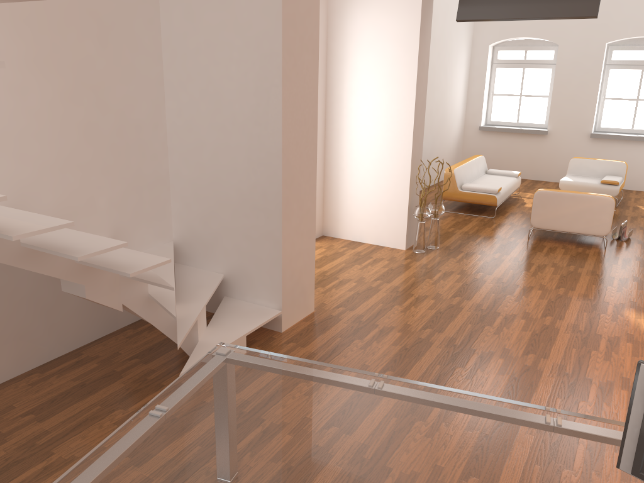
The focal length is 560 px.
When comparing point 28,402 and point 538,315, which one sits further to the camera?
point 538,315

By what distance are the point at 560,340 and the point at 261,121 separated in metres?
2.86

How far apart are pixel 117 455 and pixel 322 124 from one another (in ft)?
17.4

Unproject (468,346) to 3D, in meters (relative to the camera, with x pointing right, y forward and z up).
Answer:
(1.12, 4.25, -0.80)

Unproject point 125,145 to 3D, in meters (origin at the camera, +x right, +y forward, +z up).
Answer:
(-1.47, 4.18, 0.72)

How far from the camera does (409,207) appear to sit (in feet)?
21.2

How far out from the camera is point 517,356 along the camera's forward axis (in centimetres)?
411

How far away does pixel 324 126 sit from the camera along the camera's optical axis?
6692mm

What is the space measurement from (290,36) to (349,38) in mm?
2631

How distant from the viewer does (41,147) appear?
360 centimetres

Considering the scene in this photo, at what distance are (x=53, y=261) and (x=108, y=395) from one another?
3.23 ft

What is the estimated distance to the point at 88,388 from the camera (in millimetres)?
3585

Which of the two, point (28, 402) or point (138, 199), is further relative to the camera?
point (138, 199)

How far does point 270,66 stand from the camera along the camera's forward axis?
12.7 feet

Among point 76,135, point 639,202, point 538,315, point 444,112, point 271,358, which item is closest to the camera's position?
point 271,358

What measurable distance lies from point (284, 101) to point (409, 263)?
9.17 feet

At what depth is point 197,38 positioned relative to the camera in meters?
4.14

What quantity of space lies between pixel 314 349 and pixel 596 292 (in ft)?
9.81

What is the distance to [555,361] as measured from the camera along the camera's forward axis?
160 inches

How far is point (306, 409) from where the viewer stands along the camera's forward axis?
2113 millimetres

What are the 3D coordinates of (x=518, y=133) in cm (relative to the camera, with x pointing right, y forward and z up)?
(397, 1127, 218)

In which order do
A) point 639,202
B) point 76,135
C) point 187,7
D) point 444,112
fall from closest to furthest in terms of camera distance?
point 76,135 → point 187,7 → point 639,202 → point 444,112
